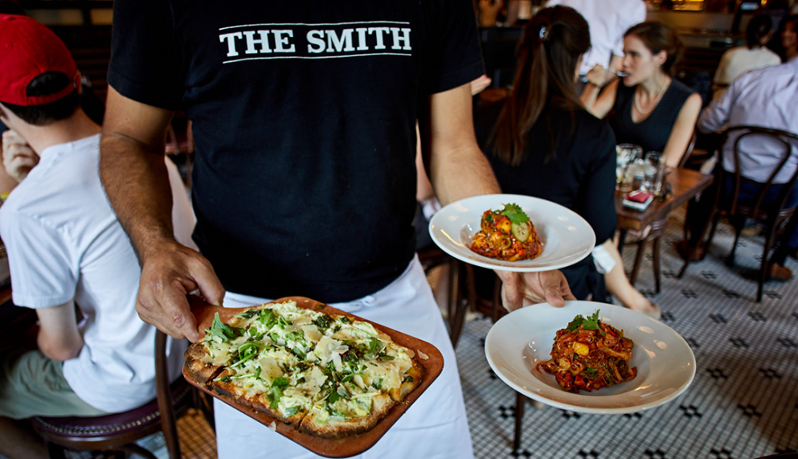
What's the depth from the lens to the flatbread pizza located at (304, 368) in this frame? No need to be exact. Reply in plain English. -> The flatbread pizza located at (304, 368) has a depth from the camera of 73 cm.
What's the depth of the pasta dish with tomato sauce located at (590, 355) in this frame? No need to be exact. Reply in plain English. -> The pasta dish with tomato sauce located at (590, 355) has a depth from the camera of 72 cm.
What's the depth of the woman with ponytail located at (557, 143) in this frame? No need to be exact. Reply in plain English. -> The woman with ponytail located at (557, 143) has a depth from the camera of 153 cm.
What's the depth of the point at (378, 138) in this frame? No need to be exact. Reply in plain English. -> The point at (378, 138) has a depth from the camera of 93 cm.
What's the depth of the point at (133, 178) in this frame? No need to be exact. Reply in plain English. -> The point at (133, 178) has a depth from the camera of 91 cm.
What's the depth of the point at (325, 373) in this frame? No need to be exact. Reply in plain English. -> The point at (325, 373) has a depth from the camera of 72 cm.
